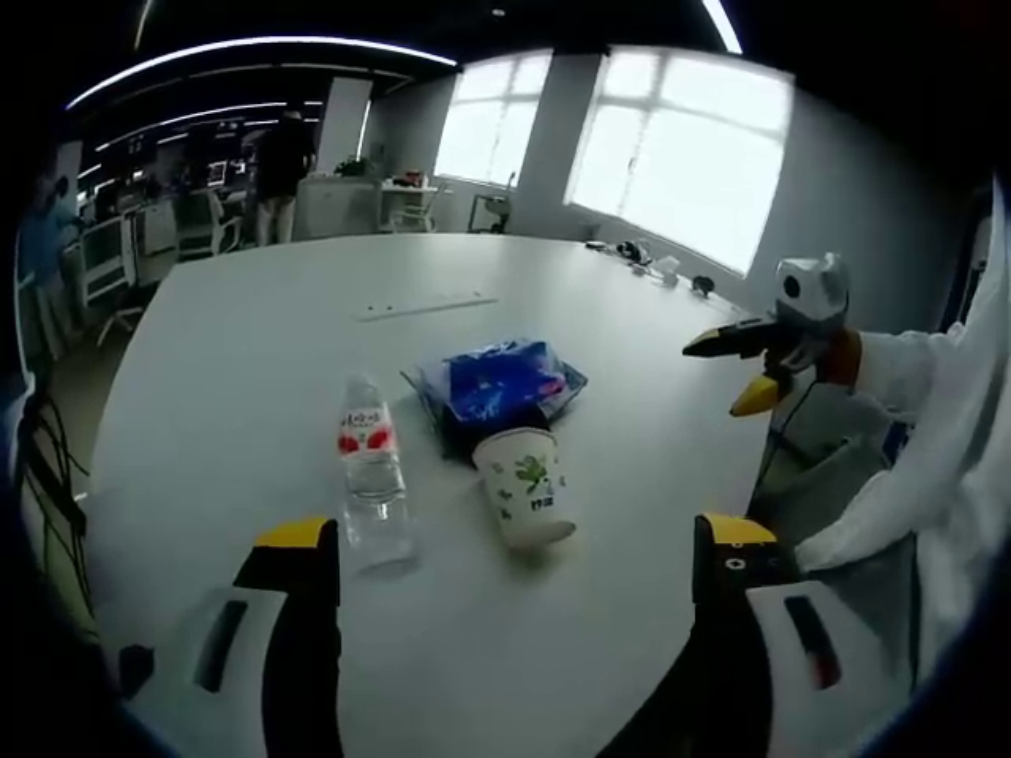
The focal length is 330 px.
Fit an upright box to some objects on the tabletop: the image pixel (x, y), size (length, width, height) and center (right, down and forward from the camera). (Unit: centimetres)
- white paper cup: [523, 479]; [8.1, 6.1, 6.4]; [0.9, 9.4, 24.8] cm

